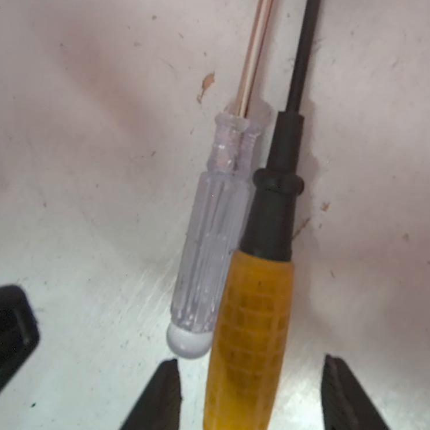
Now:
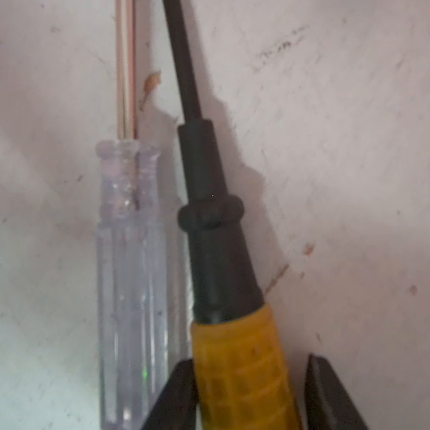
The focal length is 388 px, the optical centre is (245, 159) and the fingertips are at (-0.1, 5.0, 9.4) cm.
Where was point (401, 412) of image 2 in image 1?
[397, 332]
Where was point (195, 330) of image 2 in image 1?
[238, 255]
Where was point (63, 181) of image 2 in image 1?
[140, 156]
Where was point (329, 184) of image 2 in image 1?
[340, 156]
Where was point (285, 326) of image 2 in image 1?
[307, 265]
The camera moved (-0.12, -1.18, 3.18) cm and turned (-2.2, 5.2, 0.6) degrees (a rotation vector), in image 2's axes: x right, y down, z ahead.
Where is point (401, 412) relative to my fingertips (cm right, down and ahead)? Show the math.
Match in image 1: (397, 332)
Lens distortion: small
With the camera's turn undone = (397, 332) rotated by (2.2, -5.2, -0.6) degrees = (357, 308)
Disparity in y = 308 − 412 = -104 px
Pixels from centre = 308 − 159 = 149 px
Depth = (focal length × move down − pixels from centre × move ahead) ÷ disparity = (388 × (-1.18) − 149 × 3.18) ÷ (-104) = (-457.84 − 473.82) ÷ (-104) = -931.66 ÷ (-104) = 9.0 cm
Right of the camera ≈ 3.6 cm
Down from the camera ≈ 5.5 cm
From the fingertips = (right, down, depth) − fingertips = (3.6, 5.5, 9.0) − (-0.1, 5.0, 9.4) = (3.7, 0.5, -0.4) cm
Would the fingertips close on that exact spot? maybe
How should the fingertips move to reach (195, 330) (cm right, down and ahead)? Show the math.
Match in image 1: (238, 255)
Lens distortion: small
With the camera's turn undone = (238, 255) rotated by (2.2, -5.2, -0.6) degrees = (204, 240)
Disparity in y = 240 − 330 = -90 px
Pixels from centre = 240 − 159 = 81 px
Depth = (focal length × move down − pixels from centre × move ahead) ÷ disparity = (388 × (-1.18) − 81 × 3.18) ÷ (-90) = (-457.84 − 257.58) ÷ (-90) = -715.42 ÷ (-90) = 7.9 cm
Right of the camera ≈ -1.0 cm
Down from the camera ≈ 3.3 cm
From the fingertips = (right, down, depth) − fingertips = (-1.0, 3.3, 7.9) − (-0.1, 5.0, 9.4) = (-0.9, -1.7, -1.5) cm
Would the fingertips close on that exact spot? no
